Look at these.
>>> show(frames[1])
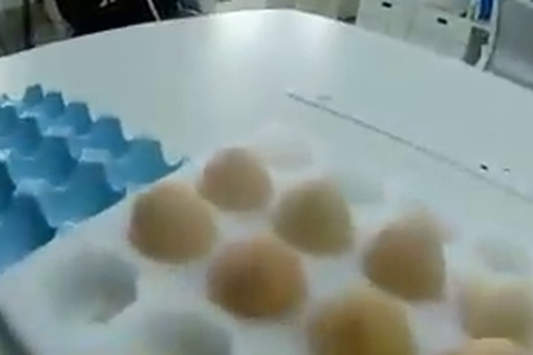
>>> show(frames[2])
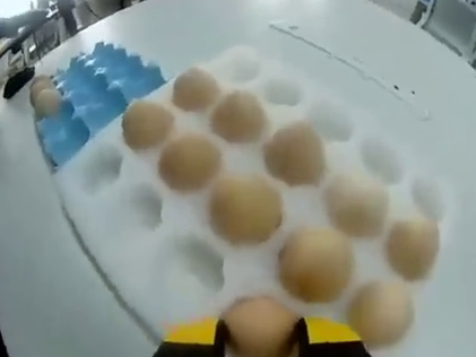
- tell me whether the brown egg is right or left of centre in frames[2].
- Right.
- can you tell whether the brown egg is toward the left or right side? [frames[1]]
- Left.
